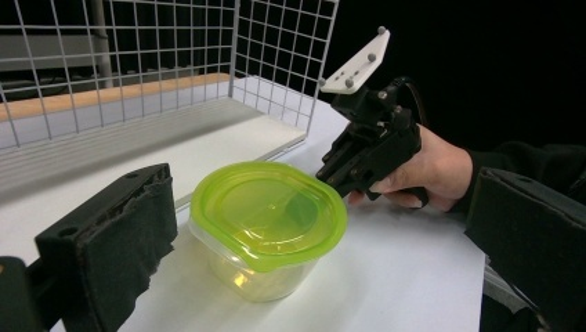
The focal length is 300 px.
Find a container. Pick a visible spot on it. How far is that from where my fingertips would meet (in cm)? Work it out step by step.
Where the fingertips would meet: at (318, 186), depth ~ 11.4 cm
Container: at (268, 220), depth ~ 20.1 cm
Forward = object depth - fingertip depth = 20.1 - 11.4 = 8.7 cm
Right of the fingertips ~ -2.6 cm
Down from the fingertips ~ 2.9 cm
Total distance = sqrt(forward**2 + right**2 + down**2) = sqrt(8.7**2 + (-2.6)**2 + 2.9**2) = 9.5 cm
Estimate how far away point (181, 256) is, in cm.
22.9
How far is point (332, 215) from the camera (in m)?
0.21
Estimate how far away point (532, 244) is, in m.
0.07
